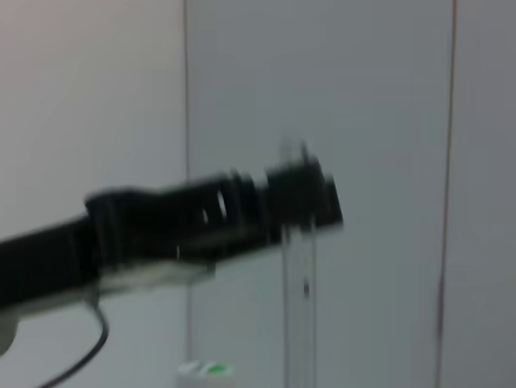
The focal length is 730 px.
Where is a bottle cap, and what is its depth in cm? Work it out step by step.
Location: (205, 382)
Endpoints: (177, 385), (234, 385)
Apparent span = 234 - 177 = 57 px
Physical span ~ 2.8 cm
Depth = focal length * physical span / apparent span = 730 * 2.8 / 57 = 35.9 cm
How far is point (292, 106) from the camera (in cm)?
72.0
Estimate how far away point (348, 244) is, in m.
0.668
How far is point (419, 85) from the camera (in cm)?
58.6
